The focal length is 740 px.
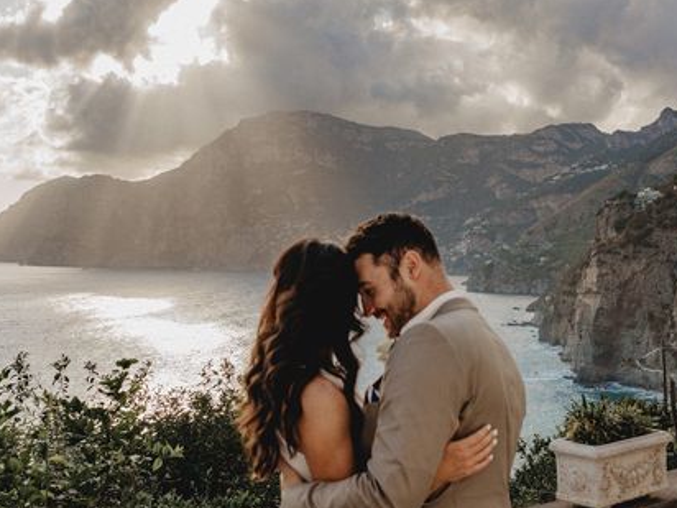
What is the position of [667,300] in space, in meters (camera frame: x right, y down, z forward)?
(30.84, 4.31, 68.39)

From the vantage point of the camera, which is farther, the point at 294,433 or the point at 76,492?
the point at 76,492

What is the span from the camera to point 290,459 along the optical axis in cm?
168

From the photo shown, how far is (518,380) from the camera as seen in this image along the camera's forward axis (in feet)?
5.73

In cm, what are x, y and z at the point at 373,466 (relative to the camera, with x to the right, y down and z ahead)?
(7, 43, 150)

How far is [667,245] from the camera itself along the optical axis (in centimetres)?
6876

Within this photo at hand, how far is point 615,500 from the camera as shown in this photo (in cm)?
308

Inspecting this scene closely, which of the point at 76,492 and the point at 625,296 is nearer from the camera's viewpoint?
the point at 76,492

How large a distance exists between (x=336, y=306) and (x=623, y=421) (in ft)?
7.08

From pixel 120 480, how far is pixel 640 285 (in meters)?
73.5

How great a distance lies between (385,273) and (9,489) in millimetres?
3068

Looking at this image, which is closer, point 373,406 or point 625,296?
point 373,406

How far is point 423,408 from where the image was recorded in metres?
1.51

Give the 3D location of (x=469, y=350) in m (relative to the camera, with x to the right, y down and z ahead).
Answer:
(0.28, 0.21, 1.58)

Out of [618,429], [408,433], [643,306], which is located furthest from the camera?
[643,306]

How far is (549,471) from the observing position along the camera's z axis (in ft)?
53.7

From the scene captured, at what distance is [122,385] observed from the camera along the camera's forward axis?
14.4ft

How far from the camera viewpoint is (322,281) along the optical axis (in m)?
1.71

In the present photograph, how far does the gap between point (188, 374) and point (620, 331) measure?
141 feet

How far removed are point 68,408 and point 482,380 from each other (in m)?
3.28

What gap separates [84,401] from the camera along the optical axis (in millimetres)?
4468

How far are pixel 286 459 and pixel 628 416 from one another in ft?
7.28

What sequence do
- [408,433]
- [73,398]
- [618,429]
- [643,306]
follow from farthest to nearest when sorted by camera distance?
[643,306] > [73,398] > [618,429] > [408,433]
